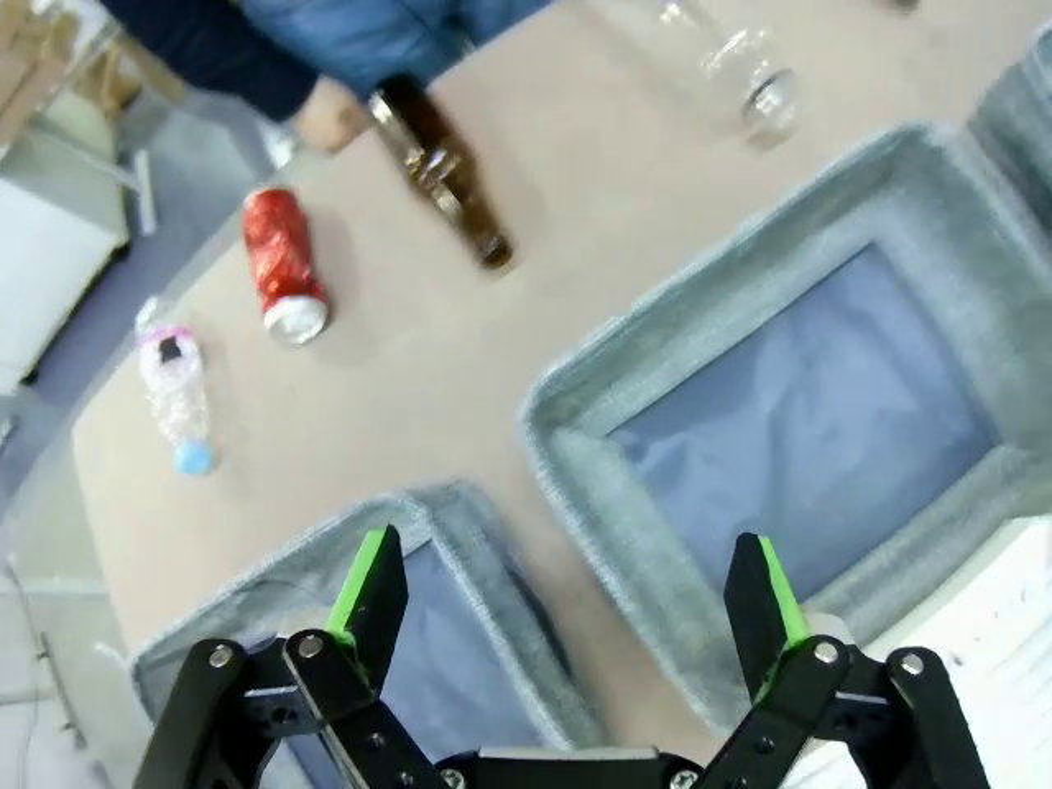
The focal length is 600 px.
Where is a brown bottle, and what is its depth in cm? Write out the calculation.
Position in the image: (441, 175)
Opposite edges: (415, 192), (473, 153)
Size in pixels = sqrt((473 - 415)^2 + (192 - 153)^2) = 70 px
Actual size: about 5.1 cm
Distance from the camera = focal length * actual size / size in pixels = 600 * 5.1 / 70 = 43.7 cm
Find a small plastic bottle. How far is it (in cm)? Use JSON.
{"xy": [170, 387], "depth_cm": 45.1}
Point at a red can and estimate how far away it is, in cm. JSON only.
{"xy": [285, 262], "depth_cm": 43.5}
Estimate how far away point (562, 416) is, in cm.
33.9
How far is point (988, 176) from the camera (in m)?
0.32
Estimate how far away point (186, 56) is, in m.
0.48
